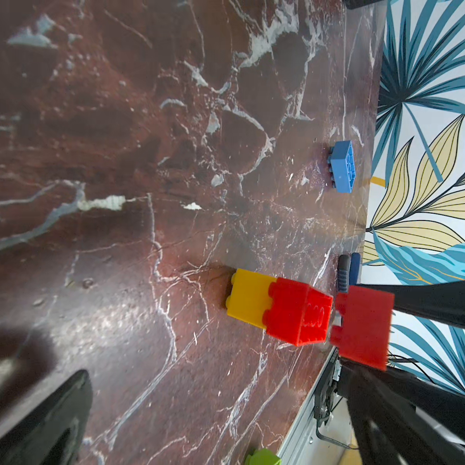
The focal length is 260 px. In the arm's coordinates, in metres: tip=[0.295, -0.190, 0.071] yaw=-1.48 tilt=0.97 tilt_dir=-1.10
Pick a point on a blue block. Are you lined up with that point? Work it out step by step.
Blue block: pixel (340, 159)
Where the gripper would land, going straight down: (129, 331)
Error right in the image ~ 0.302 m
Error up in the image ~ 0.097 m
Image right, in the arm's axes = (cos(yaw), sin(yaw)) = (cos(-1.48), sin(-1.48)) = (0.091, -0.996)
Image up, in the arm's axes = (-sin(yaw), cos(yaw)) = (0.996, 0.091)
Move = error right * image right + error up * image up = 0.302 * (0.091, -0.996) + 0.097 * (0.996, 0.091) = (0.124, -0.292) m
Goal = tip + move = (0.295, -0.190) + (0.124, -0.292) = (0.419, -0.482) m
Length of the move = sqrt(0.124**2 + (-0.292)**2) = 0.317 m
Lined up (within 0.02 m)? 0.317 >= 0.02, so no
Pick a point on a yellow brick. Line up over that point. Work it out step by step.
Yellow brick: pixel (250, 301)
Where the gripper would land, going straight down: (129, 331)
Error right in the image ~ 0.078 m
Error up in the image ~ -0.007 m, ignoring height (the point only appears above the landing spot because of the viewpoint)
Image right, in the arm's axes = (cos(yaw), sin(yaw)) = (cos(-1.48), sin(-1.48)) = (0.091, -0.996)
Image up, in the arm's axes = (-sin(yaw), cos(yaw)) = (0.996, 0.091)
Move = error right * image right + error up * image up = 0.078 * (0.091, -0.996) + (-0.007) * (0.996, 0.091) = (0.000, -0.078) m
Goal = tip + move = (0.295, -0.190) + (0.000, -0.078) = (0.295, -0.268) m
Length of the move = sqrt(0.000**2 + (-0.078)**2) = 0.078 m
Already lined up (within 0.02 m)? 0.078 >= 0.02, so no
